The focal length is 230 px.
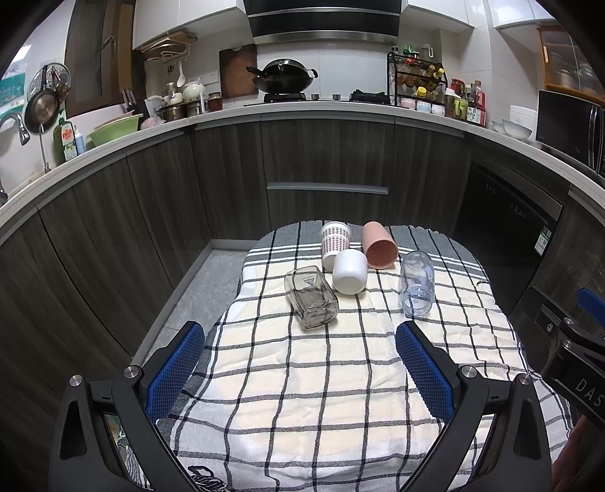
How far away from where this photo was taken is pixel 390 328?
1.167 feet

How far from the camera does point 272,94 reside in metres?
1.019

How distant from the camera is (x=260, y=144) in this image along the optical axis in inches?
38.35

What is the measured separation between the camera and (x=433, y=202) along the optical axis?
1.003m

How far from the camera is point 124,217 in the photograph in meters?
0.654

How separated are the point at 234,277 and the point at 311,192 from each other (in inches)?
23.45

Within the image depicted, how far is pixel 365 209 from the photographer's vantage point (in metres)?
1.097

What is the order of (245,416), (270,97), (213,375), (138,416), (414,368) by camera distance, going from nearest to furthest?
(138,416) < (414,368) < (245,416) < (213,375) < (270,97)

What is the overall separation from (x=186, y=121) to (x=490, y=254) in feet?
4.848

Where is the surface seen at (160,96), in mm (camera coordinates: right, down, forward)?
(-1003, -1151, 1150)

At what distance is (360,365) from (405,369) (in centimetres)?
7.1

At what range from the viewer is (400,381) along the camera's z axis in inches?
10.93

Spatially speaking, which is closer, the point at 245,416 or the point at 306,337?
the point at 245,416

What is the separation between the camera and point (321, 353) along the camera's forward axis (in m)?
0.330

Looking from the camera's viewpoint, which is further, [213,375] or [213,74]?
[213,74]

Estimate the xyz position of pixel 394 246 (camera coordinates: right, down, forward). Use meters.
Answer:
(0.198, -0.019, 0.456)

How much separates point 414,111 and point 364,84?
63.3 cm

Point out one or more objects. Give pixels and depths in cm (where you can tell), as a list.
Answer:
- pink cup [379,245]: 48.1 cm
- wok [287,77]: 89.7 cm
- checked cloth [302,378]: 29.6 cm
- red-patterned white cup [333,242]: 47.5 cm
- square clear glass [311,296]
- bluish clear cup [416,283]
